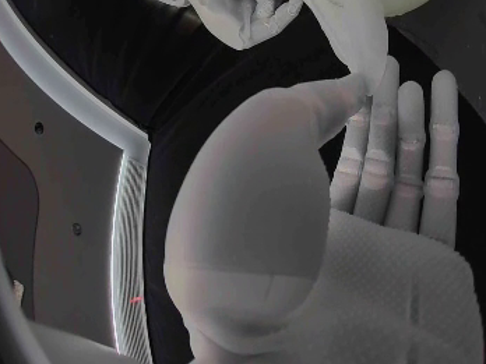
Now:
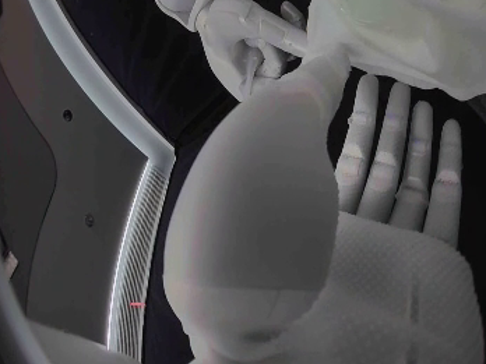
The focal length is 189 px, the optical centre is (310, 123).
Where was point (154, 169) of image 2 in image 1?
[130, 160]
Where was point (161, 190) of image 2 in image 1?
[140, 179]
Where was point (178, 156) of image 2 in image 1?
[152, 142]
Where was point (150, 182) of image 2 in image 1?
[128, 173]
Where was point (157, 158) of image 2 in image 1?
[132, 148]
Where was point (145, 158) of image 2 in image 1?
[121, 151]
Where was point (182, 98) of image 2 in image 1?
[149, 81]
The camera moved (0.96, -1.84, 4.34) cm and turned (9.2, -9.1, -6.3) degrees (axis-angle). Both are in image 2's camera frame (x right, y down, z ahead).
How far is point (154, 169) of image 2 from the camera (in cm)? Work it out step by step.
Match in image 1: (130, 160)
Lens distortion: too large to triangulate
Depth by eye ~ 112.8 cm
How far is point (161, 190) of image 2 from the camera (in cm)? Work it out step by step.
Match in image 1: (140, 179)
Lens distortion: too large to triangulate
Depth by eye ~ 113.5 cm
